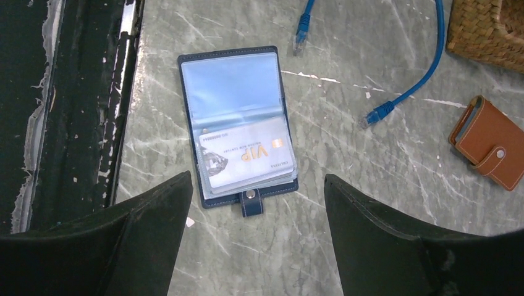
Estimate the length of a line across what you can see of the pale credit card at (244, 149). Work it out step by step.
Physical span ≈ 5.5 cm
Endpoints: (239, 126), (251, 179)
Apparent span = √((251 − 239)² + (179 − 126)²) = 54 px
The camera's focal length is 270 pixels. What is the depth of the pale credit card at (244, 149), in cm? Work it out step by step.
Depth = focal length × physical span / apparent span = 270 × 5.5 / 54 = 27.5 cm
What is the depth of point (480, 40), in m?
0.294
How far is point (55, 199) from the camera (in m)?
0.249
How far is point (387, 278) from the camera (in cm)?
7.1
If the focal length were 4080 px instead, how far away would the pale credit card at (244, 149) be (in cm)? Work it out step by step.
Depth = focal length × physical span / apparent span = 4080 × 5.5 / 54 = 415.6 cm
